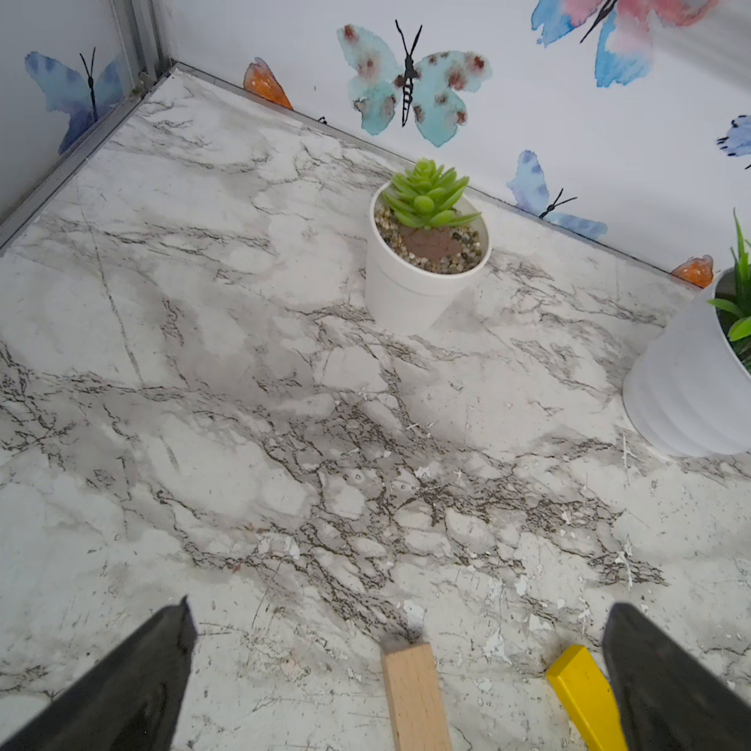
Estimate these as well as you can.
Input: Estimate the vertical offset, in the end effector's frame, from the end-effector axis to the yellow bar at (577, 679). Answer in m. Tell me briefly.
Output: Move 0.191 m down.
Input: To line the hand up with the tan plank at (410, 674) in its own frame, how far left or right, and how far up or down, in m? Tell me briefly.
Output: It's 0.013 m right and 0.167 m down.
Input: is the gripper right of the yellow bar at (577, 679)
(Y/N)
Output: N
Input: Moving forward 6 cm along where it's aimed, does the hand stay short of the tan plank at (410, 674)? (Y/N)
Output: Y
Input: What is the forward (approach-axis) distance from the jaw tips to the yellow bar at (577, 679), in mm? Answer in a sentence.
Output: Ignoring sideways offset, the yellow bar at (577, 679) is ahead of the fingertips along the gripper's axis by 98 mm.
